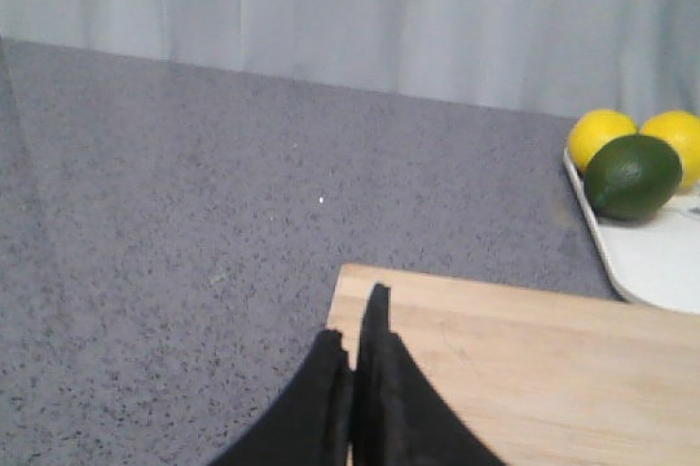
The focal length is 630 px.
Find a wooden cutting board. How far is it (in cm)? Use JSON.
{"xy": [635, 410], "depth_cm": 32.2}
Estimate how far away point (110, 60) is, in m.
0.74
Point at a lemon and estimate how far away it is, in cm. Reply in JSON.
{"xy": [681, 128], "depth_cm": 55.4}
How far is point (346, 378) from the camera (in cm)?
11.5
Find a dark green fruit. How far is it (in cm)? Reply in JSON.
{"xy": [635, 174], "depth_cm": 48.7}
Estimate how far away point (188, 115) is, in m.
0.63
